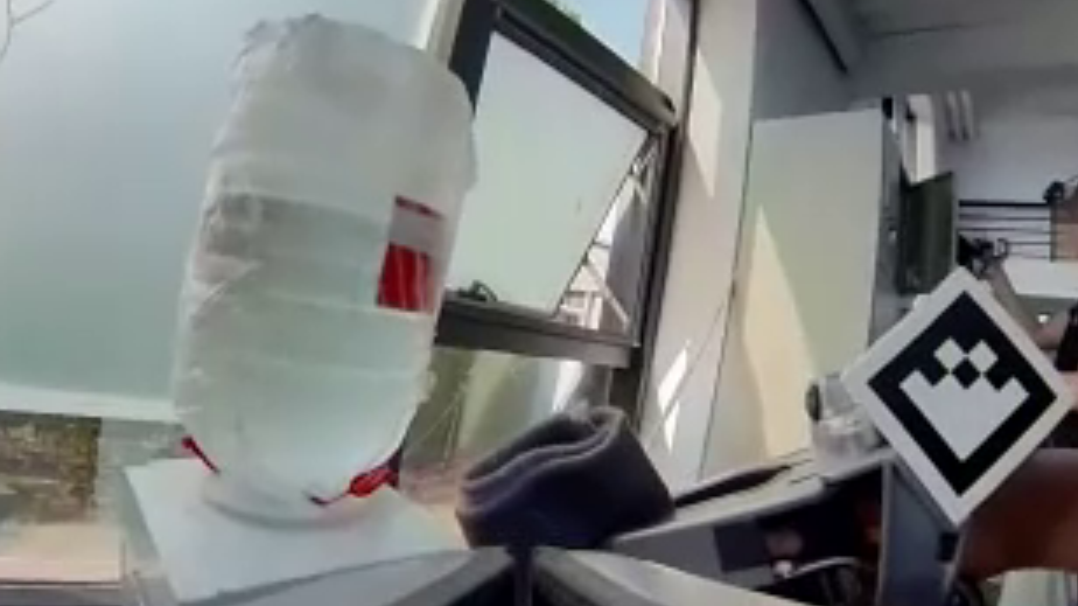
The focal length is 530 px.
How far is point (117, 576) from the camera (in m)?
0.81
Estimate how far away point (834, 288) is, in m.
1.34
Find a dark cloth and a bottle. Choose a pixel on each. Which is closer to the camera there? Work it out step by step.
Dark cloth: pixel (575, 481), depth ≈ 20.7 cm
Bottle: pixel (344, 145), depth ≈ 44.3 cm
Depths: 20.7 < 44.3
Closer: dark cloth
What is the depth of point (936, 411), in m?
0.15
